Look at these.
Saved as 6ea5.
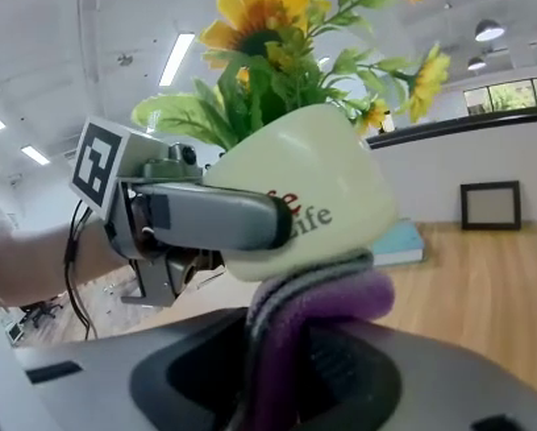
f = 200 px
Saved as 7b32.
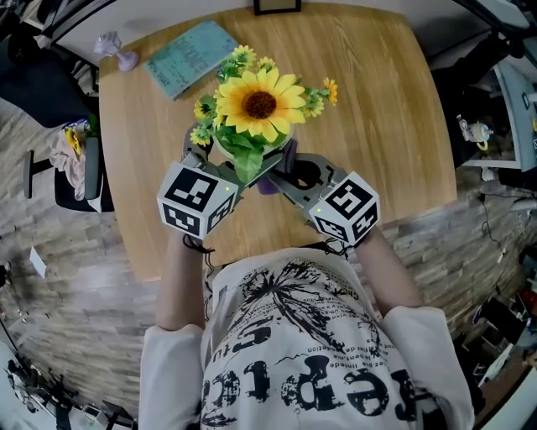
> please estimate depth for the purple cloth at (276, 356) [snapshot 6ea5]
Roughly 3.5in.
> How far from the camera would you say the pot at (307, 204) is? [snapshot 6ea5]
It's about 3.5in away.
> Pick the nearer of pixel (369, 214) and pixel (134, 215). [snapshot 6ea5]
It looks like pixel (369, 214) is nearer.
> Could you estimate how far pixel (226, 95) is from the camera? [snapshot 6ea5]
It's 4.1in away.
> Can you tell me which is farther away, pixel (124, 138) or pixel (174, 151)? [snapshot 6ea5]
pixel (174, 151)
